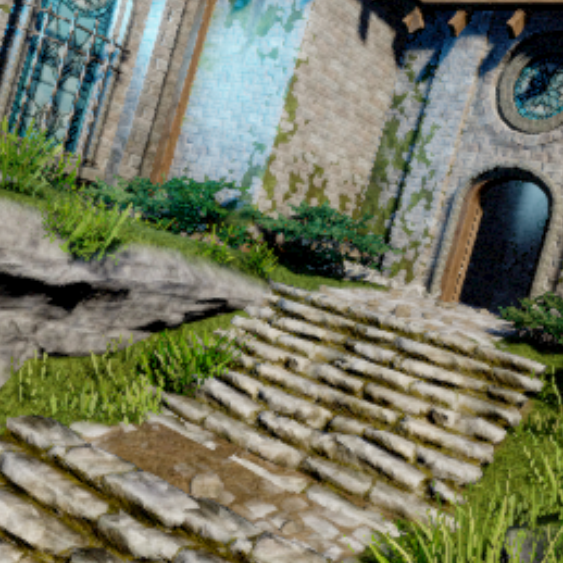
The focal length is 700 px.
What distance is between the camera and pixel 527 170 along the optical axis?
12.4m

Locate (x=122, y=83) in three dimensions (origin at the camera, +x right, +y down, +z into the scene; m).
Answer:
(-2.95, -3.85, 14.11)

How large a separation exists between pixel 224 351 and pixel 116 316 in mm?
1441

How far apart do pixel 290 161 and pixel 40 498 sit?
8.19 m

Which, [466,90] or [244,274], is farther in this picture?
[466,90]

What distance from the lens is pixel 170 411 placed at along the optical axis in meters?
8.86

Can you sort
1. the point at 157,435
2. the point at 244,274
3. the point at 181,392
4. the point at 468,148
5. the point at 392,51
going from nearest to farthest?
the point at 157,435 → the point at 181,392 → the point at 244,274 → the point at 468,148 → the point at 392,51

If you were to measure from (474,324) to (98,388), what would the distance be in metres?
5.73

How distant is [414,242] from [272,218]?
3.28 m

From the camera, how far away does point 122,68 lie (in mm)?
14030

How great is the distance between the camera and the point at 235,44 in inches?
557

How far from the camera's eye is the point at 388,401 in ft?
27.8

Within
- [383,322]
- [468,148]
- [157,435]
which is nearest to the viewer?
[157,435]

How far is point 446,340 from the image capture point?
9.44m

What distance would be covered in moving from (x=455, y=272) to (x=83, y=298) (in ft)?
24.6

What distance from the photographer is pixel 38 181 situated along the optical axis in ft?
33.1

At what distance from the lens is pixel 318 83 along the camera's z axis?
1349 centimetres

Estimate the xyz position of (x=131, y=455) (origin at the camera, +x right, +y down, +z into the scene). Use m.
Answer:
(-1.50, 1.81, 7.69)

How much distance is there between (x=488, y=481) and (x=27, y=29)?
10.4 m

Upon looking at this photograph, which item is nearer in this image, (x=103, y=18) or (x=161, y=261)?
(x=161, y=261)

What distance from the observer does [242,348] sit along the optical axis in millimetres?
9884

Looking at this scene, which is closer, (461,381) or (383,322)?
(461,381)

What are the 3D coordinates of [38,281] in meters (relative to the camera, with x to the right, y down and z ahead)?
(-2.70, -0.01, 8.54)
